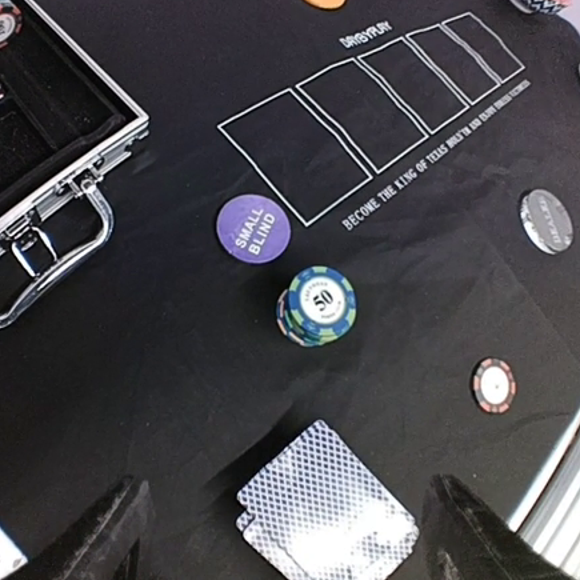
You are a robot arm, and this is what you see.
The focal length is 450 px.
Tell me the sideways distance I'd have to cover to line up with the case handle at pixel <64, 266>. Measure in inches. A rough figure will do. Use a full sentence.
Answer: The lateral offset of the case handle at pixel <64, 266> from the gripper fingertips is 5 in to the left.
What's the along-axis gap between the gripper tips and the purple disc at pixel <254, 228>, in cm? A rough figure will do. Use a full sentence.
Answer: Only counting the approach direction, the purple disc at pixel <254, 228> is forward of the fingertip plane by 21 cm.
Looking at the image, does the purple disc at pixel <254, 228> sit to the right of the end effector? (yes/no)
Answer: no
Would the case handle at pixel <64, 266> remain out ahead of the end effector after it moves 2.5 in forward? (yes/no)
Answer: yes
